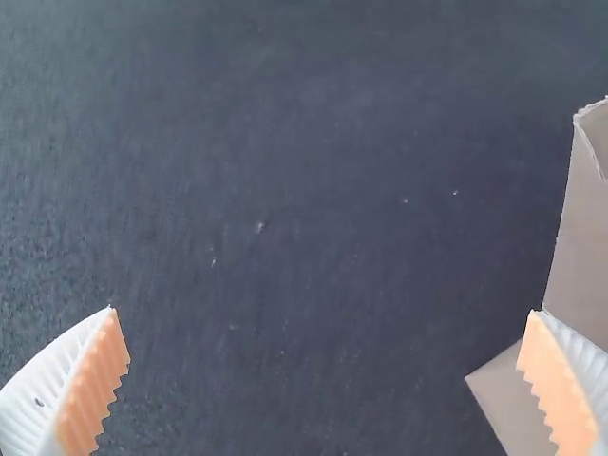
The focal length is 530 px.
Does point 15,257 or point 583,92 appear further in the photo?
point 583,92

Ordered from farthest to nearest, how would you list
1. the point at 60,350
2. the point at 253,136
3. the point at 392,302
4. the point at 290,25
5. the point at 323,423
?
the point at 290,25 → the point at 253,136 → the point at 392,302 → the point at 323,423 → the point at 60,350

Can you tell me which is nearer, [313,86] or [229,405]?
[229,405]

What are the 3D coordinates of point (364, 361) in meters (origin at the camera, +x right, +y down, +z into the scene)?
(0.021, 0.073, 0.302)

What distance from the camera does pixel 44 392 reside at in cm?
8.9

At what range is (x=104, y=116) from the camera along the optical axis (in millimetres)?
350

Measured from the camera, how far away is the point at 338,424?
288 millimetres

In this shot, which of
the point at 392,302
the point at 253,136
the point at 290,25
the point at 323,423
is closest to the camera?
the point at 323,423

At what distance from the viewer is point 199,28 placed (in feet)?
1.258

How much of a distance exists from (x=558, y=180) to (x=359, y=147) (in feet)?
0.495

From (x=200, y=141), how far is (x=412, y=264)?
0.164 m

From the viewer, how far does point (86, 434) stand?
9.5 cm

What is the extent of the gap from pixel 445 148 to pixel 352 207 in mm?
81

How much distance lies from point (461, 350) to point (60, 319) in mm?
257

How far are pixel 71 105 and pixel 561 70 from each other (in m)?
0.410

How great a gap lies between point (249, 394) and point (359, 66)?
246 millimetres

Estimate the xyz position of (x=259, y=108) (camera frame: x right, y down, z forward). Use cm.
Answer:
(-4.8, -9.1, 35.8)

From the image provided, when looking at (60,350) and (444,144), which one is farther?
(444,144)

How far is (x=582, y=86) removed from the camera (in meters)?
0.391

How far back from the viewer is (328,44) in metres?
0.383

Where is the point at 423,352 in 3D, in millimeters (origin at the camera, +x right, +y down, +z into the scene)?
(57, 70, 306)

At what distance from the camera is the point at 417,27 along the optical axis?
1.300ft

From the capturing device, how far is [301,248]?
0.324 metres
